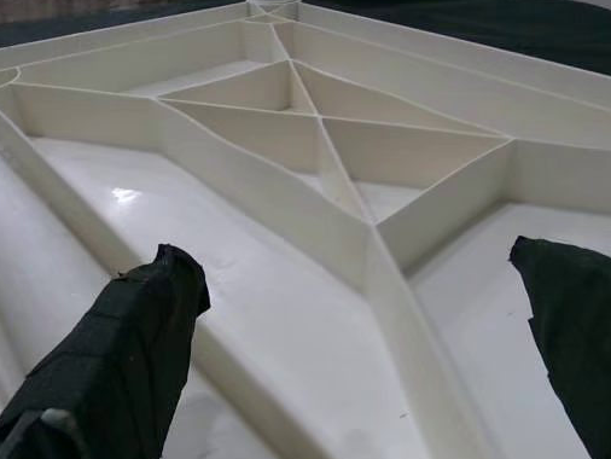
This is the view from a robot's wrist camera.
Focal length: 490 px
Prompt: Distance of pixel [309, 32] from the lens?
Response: 42.9 centimetres

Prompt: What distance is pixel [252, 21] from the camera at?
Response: 44.9 centimetres

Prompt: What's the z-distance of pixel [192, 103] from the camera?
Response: 26.6 centimetres

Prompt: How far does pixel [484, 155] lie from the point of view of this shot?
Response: 21.9 centimetres

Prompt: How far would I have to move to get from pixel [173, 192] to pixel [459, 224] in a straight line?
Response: 14.1 centimetres

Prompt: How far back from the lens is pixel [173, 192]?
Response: 25.5 centimetres

